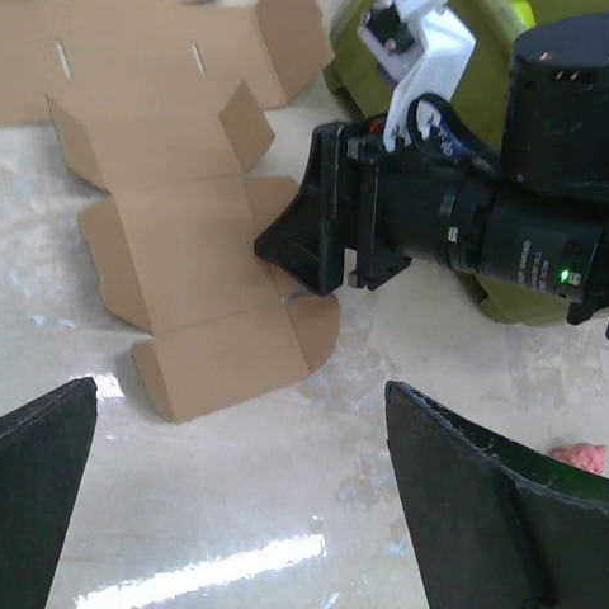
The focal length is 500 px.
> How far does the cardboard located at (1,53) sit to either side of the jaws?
16.9cm left.
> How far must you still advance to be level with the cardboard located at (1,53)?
27.0cm.
